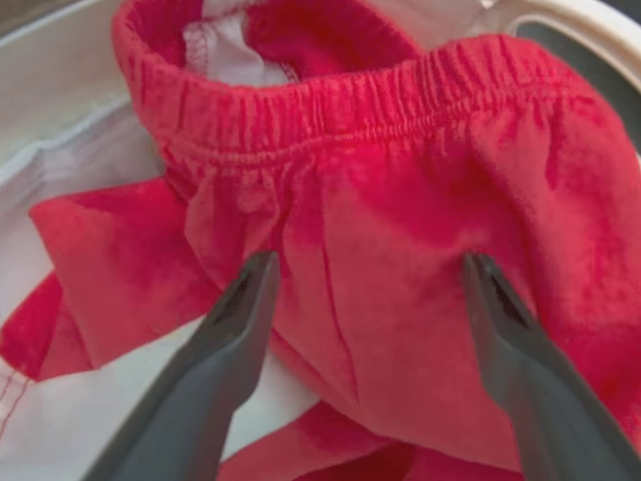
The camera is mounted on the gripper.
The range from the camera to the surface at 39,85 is twelve centimetres.
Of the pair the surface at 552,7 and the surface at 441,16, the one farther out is the surface at 441,16.
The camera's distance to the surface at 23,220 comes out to fourteen centimetres.
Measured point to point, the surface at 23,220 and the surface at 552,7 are sixteen centimetres apart.
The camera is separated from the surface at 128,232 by thirteen centimetres.
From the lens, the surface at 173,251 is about fourteen centimetres away.
